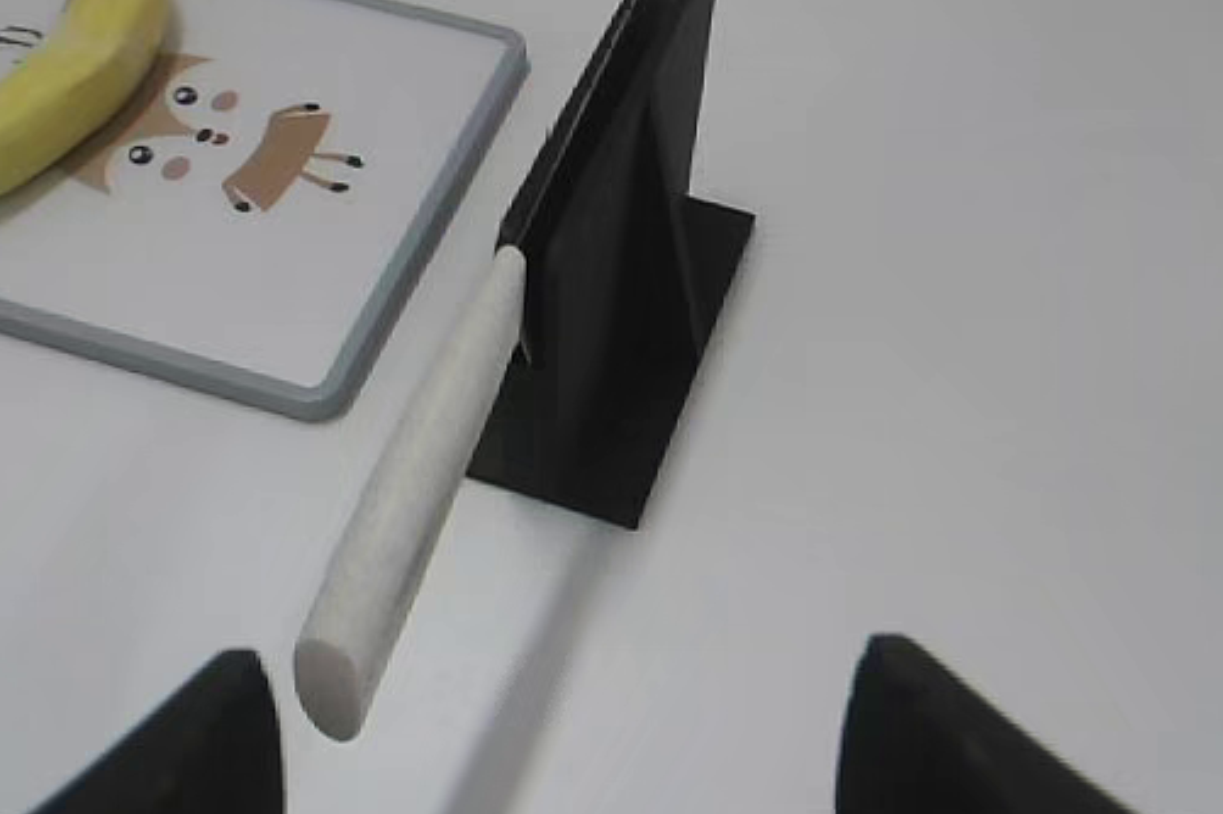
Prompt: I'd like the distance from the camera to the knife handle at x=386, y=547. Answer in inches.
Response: ~10 in

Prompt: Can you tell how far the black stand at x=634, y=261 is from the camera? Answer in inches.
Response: ~16 in

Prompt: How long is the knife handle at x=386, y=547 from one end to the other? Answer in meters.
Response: ~0.13 m

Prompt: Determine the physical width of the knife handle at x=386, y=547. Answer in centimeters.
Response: ~2 cm

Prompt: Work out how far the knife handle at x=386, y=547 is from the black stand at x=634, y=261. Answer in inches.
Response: ~7 in

